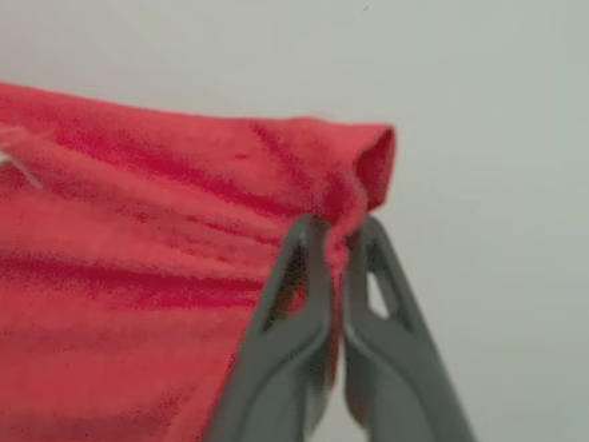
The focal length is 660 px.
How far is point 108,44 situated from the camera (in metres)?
0.27

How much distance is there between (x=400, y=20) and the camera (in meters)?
0.25

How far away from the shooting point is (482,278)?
28.6cm

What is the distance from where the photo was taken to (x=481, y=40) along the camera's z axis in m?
0.25

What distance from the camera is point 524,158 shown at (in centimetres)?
26.5

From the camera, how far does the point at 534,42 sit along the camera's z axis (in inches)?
9.84

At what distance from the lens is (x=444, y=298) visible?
0.956ft

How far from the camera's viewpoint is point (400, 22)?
25.2 centimetres
